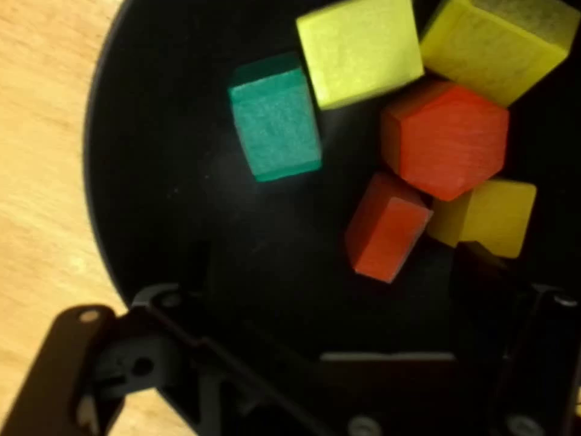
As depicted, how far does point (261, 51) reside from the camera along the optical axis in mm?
161

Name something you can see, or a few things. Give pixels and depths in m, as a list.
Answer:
- red hexagonal block (451, 143): 0.150 m
- smaller red block (391, 235): 0.168 m
- green block (279, 127): 0.146 m

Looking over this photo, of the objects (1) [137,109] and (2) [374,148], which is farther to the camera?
(2) [374,148]

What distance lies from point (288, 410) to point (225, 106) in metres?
0.12

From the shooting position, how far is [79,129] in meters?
0.18

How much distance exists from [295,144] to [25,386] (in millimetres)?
103

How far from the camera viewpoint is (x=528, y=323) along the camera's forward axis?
104 millimetres

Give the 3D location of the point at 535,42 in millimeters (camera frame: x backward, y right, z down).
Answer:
(-133, 70, -50)

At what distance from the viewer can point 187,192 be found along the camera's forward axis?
0.549ft

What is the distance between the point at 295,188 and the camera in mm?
187

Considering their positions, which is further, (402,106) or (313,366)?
(402,106)

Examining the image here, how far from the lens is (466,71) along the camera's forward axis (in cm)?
14.4

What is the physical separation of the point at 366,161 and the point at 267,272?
0.06 metres

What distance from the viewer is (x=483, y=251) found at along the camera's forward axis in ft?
0.50

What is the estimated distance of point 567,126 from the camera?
146 millimetres

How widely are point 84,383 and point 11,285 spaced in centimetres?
15.9

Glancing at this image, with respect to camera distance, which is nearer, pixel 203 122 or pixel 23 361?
pixel 203 122

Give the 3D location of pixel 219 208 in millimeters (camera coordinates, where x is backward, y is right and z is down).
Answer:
(-180, -29, -4)
